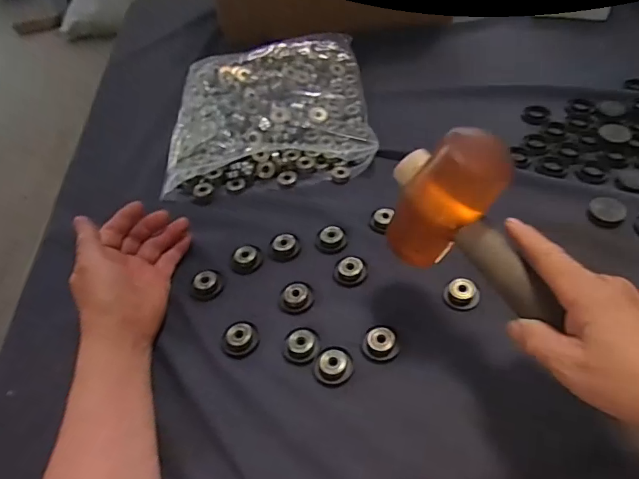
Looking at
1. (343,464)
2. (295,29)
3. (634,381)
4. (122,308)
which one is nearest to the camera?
(634,381)

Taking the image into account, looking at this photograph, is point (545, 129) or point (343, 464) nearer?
point (343, 464)

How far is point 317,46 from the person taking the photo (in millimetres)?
707

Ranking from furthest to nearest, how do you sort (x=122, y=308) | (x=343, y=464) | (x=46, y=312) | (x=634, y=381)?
(x=46, y=312) > (x=122, y=308) > (x=343, y=464) > (x=634, y=381)

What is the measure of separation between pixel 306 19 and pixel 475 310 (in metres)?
0.553

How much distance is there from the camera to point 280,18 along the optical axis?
747mm

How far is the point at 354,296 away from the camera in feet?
1.443

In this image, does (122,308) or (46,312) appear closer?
(122,308)

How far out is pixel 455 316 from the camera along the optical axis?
0.411m

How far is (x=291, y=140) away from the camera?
591mm

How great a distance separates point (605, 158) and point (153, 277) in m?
0.500

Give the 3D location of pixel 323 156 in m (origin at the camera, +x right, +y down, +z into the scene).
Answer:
(0.005, -0.100, 0.568)

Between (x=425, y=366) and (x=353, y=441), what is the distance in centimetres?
8.3

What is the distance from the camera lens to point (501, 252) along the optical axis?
31.2 cm

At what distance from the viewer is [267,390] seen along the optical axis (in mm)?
388

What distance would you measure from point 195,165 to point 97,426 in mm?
316

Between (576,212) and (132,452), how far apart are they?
445mm

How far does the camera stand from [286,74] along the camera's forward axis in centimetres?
67.9

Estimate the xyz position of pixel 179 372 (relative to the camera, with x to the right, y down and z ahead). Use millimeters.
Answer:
(-117, 112, 406)

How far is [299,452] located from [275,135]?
0.375 metres

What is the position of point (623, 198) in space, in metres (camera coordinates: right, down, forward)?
(0.306, -0.042, 0.461)

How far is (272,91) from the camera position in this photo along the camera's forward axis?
64.1 cm

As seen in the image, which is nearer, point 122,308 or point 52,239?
point 122,308
